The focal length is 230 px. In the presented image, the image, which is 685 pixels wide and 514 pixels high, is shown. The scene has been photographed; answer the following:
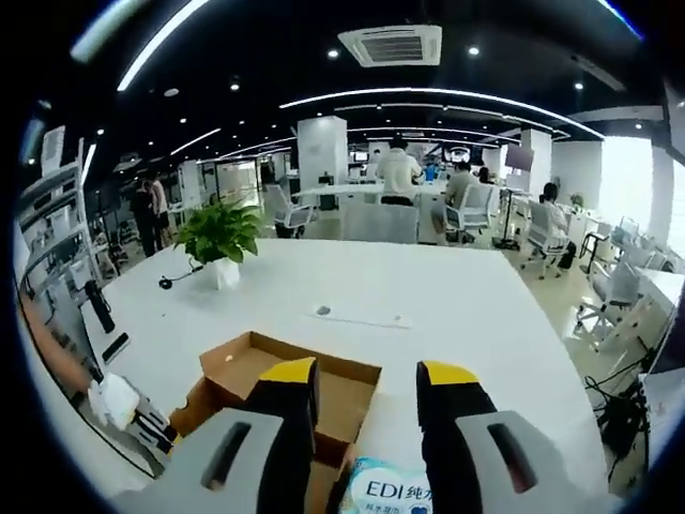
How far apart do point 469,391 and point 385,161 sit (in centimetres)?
266.1

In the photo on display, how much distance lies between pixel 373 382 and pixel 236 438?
376 mm

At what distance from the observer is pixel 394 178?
2424 mm

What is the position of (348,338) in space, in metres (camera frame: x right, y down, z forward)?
(-0.025, 0.190, 0.536)

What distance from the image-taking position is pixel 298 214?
283.1 centimetres

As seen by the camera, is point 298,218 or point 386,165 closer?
point 386,165

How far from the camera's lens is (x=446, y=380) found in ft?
0.270

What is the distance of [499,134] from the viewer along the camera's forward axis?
4.431 metres

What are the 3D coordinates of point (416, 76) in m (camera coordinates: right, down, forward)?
(0.935, -2.978, 2.634)

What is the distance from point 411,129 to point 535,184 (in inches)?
135.80

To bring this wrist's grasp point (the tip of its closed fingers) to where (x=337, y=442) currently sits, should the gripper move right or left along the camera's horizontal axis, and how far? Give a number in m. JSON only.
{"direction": "left", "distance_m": 0.040}

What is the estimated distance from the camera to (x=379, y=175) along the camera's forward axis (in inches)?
101.15

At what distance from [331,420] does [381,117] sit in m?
6.418

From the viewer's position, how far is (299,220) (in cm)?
282.5

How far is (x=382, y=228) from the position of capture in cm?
133.7

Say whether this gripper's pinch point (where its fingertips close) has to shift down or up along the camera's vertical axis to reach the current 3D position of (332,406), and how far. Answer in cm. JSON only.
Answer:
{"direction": "down", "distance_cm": 18.6}

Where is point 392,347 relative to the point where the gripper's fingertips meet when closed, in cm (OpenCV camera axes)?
(6.8, 14.5, 37.4)

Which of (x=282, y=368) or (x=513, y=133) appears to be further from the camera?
(x=513, y=133)

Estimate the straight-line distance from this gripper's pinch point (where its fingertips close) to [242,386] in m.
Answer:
0.318

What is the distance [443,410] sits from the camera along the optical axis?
0.214ft

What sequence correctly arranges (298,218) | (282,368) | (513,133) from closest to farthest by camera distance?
(282,368) < (298,218) < (513,133)

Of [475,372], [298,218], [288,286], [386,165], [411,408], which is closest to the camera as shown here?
[411,408]

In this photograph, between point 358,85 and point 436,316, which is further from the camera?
point 358,85

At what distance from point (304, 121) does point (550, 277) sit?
19.408 feet

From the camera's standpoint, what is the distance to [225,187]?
532.9 centimetres

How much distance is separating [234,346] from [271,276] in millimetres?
476

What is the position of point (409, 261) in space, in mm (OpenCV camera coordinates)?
(212, -1, 931)
